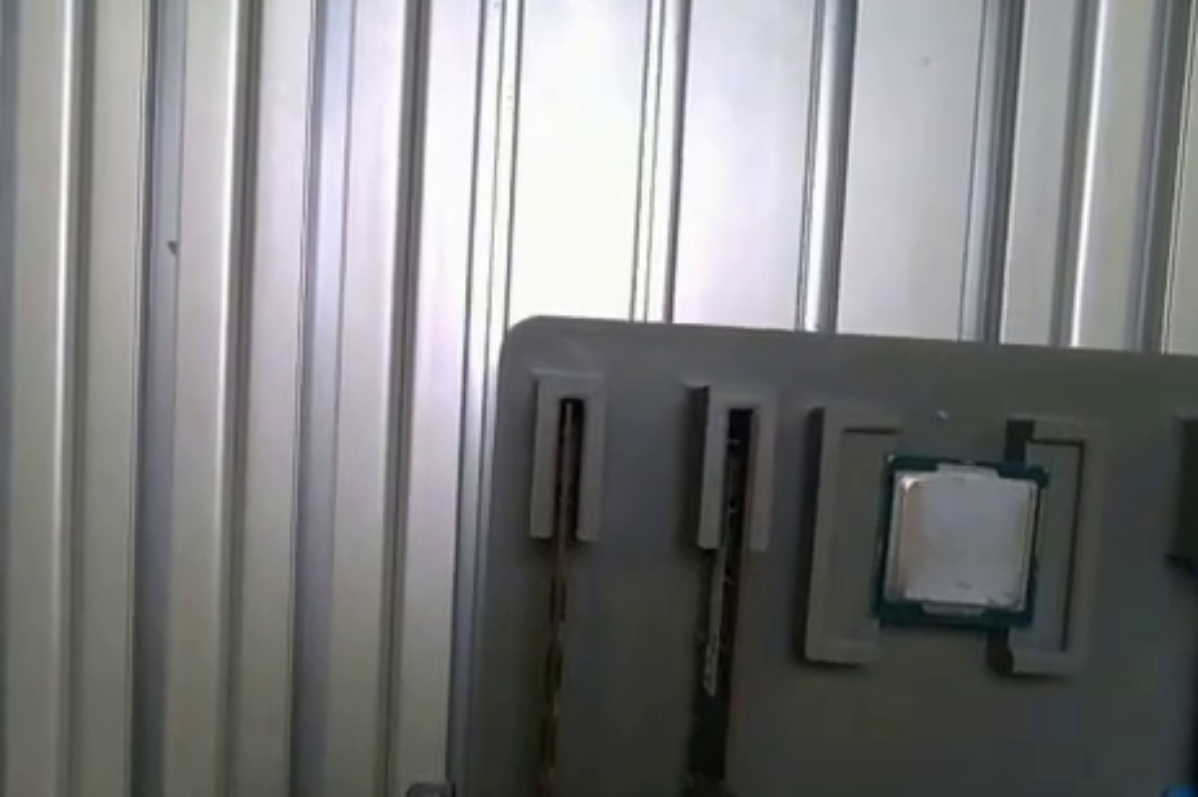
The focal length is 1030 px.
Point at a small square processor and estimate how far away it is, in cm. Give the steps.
Position in the image: (958, 552)
Opposite edges: (954, 625), (967, 465)
Apparent span = √((967 − 954)² + (625 − 465)²) = 161 px
Real span ≈ 3.5 cm
Distance from the camera = focal length × real span / apparent span = 1030 × 3.5 / 161 = 22.4 cm
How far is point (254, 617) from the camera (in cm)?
24.7
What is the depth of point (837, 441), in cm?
22.4
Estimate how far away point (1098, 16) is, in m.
0.235
